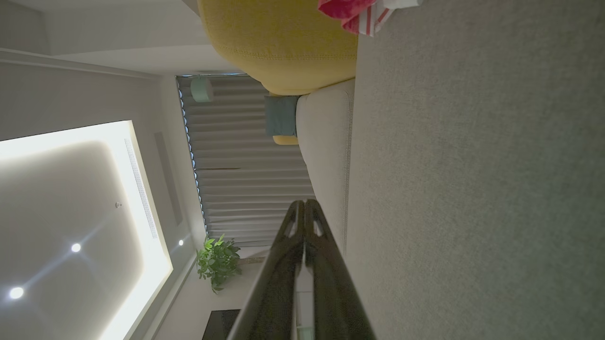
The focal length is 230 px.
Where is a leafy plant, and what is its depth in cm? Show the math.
Position in the image: (217, 256)
Opposite edges: (204, 244), (231, 276)
Size in pixels = sqrt((231 - 204)**2 + (276 - 244)**2) = 42 px
True size ~ 65.4 cm
Distance = focal length * true size / size in pixels = 230 * 65.4 / 42 = 358.1 cm
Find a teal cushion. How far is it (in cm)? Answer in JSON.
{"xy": [276, 126], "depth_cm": 282.2}
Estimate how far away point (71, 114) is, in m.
2.018
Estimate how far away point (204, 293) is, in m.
3.375
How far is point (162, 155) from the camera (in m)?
3.622
